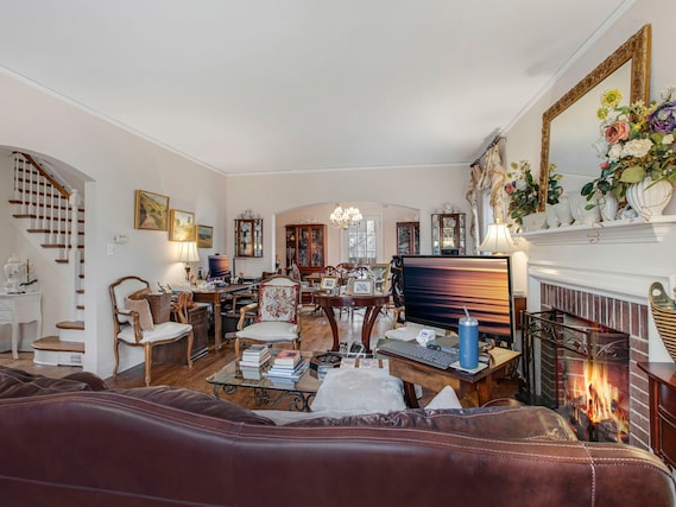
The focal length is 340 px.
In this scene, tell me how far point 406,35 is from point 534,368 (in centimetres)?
245

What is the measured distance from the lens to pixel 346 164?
5404 millimetres

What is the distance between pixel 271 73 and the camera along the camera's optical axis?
2581 millimetres

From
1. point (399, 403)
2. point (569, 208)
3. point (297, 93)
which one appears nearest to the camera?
point (399, 403)

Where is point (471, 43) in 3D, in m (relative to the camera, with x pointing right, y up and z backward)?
(0.88, 1.39, -2.25)

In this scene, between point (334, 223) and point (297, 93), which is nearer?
point (297, 93)

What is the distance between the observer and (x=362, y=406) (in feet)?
4.66

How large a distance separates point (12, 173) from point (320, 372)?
191 inches

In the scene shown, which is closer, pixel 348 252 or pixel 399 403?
pixel 399 403

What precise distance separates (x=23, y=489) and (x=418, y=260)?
1.76 m

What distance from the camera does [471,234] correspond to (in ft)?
17.2

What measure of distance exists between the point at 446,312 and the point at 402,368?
0.38 metres

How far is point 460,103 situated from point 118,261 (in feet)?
12.4

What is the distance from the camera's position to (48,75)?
2.54m

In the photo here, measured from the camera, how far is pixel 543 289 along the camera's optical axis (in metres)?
2.74

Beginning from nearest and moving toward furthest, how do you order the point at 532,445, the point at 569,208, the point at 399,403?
the point at 532,445 → the point at 399,403 → the point at 569,208

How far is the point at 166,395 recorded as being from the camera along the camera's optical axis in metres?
0.82

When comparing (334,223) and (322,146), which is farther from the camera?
(334,223)

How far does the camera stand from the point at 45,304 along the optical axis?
4260 millimetres

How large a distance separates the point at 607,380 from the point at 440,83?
7.95ft

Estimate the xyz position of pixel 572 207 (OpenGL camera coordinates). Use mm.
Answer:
(1451, 288, -2127)

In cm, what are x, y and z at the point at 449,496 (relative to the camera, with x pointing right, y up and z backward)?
(20, -44, -61)

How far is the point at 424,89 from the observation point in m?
2.91
